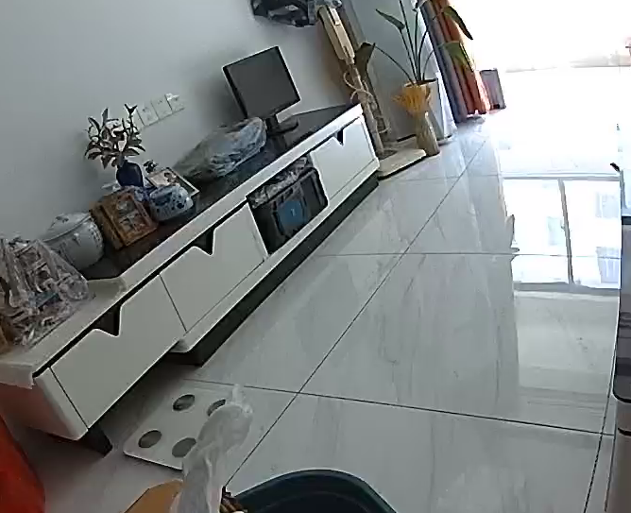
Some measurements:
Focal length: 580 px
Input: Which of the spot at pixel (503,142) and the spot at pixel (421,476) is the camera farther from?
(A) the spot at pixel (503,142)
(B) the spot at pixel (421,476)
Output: A
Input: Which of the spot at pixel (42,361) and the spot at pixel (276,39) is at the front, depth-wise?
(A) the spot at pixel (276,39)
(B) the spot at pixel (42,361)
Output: B
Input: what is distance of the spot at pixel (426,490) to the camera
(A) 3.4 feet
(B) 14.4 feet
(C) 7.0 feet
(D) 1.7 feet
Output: A
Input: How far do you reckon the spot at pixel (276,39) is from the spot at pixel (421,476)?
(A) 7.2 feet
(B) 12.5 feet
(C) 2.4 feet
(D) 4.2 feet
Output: A
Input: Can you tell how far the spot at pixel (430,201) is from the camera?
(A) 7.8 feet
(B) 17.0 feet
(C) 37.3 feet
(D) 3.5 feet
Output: A
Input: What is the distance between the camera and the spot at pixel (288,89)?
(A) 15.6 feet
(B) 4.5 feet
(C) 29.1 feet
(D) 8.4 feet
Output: D
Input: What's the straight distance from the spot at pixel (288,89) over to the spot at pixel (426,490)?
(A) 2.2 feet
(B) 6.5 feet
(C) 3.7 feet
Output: B
